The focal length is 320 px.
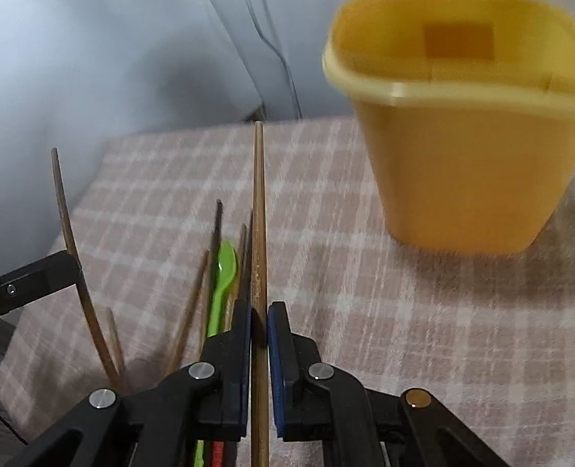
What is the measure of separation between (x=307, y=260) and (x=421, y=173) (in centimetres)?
11.5

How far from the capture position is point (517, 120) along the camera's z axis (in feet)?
0.293

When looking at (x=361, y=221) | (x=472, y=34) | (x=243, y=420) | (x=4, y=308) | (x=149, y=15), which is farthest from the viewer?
(x=149, y=15)

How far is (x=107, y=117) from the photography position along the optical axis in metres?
0.414

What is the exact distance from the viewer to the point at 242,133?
34.3cm

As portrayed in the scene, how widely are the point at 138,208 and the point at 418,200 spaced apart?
291 millimetres

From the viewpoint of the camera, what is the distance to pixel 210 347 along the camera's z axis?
0.092 meters

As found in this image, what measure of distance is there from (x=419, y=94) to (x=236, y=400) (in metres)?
0.111

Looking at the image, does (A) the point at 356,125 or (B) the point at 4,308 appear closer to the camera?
(B) the point at 4,308

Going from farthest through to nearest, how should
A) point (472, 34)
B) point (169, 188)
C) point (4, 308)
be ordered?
point (169, 188) → point (472, 34) → point (4, 308)

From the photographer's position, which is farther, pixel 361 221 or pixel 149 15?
pixel 149 15

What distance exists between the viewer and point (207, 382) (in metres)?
0.074

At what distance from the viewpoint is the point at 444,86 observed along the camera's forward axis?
0.092m

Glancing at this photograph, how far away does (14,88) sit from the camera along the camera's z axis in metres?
0.281

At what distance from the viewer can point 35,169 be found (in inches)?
14.21

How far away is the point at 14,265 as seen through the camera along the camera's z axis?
0.387m

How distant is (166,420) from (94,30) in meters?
0.498

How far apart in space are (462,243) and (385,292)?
0.060 meters

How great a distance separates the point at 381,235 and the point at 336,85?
13.0 cm

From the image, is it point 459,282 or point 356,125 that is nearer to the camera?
point 459,282

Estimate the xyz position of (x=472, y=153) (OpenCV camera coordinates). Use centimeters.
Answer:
(7.9, -3.2, 11.5)

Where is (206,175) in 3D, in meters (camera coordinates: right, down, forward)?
(-0.085, -0.061, 0.321)

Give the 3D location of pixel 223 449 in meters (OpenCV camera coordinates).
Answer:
(-0.037, 0.140, 0.168)
